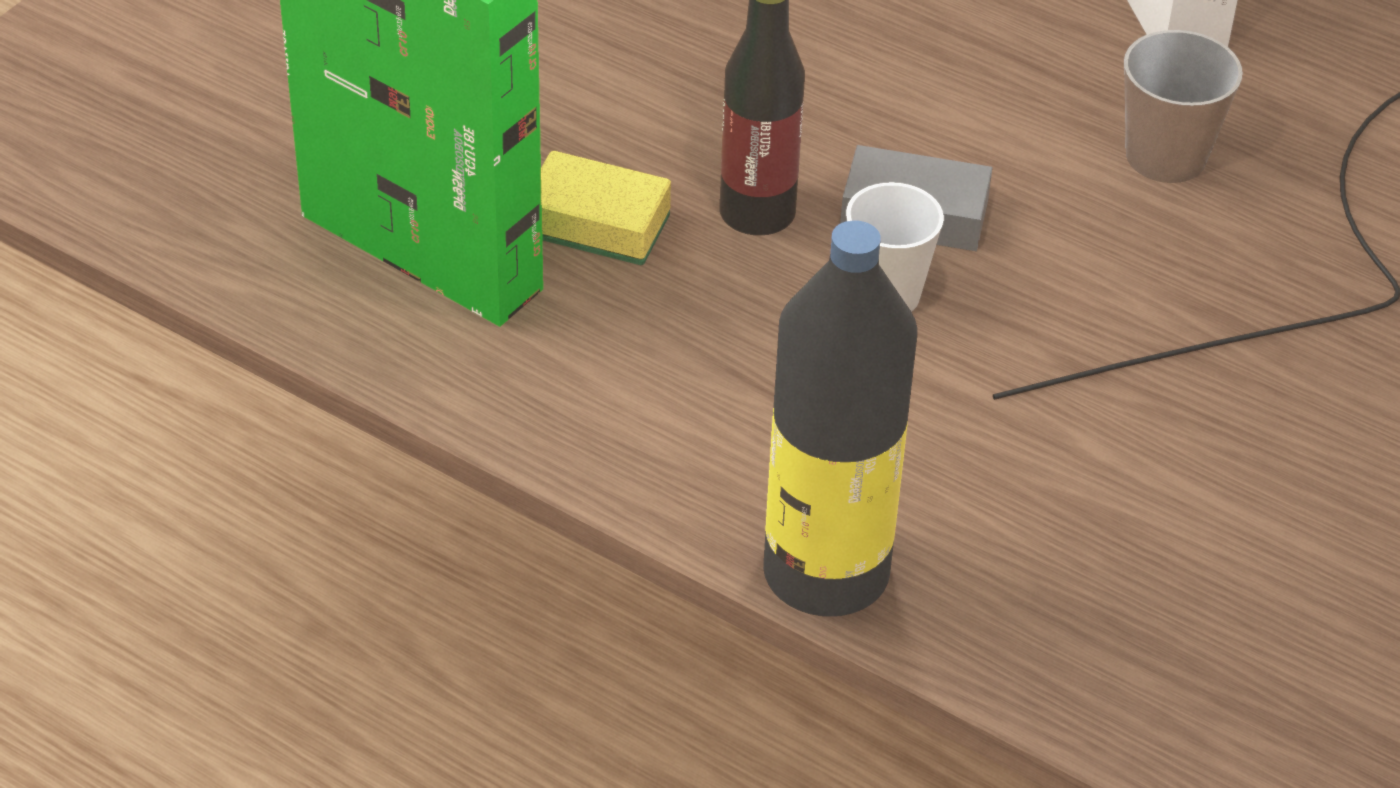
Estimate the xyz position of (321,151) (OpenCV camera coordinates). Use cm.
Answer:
(-28.4, -18.2, 210.9)

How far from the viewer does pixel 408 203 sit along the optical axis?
6.819 feet

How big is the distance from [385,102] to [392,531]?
909 millimetres

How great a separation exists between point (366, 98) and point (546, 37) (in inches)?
13.29

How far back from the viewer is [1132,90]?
2182 mm

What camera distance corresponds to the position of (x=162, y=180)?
220.4cm

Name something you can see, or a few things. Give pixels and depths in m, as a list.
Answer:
- bottle (839, 431): 1.783 m

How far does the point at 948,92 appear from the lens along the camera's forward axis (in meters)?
2.304

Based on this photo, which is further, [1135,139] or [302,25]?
[1135,139]

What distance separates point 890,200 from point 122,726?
100.8cm

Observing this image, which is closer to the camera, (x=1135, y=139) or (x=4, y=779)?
(x=1135, y=139)

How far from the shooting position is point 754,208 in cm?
215.8

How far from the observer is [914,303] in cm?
211.8

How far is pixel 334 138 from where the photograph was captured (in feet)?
6.852

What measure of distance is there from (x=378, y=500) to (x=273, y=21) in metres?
0.685

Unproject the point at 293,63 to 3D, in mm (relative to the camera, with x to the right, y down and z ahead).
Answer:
(-298, -243, 2064)

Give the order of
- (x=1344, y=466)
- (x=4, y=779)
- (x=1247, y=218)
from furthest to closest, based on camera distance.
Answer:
(x=4, y=779) → (x=1247, y=218) → (x=1344, y=466)

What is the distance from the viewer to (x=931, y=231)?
82.55 inches
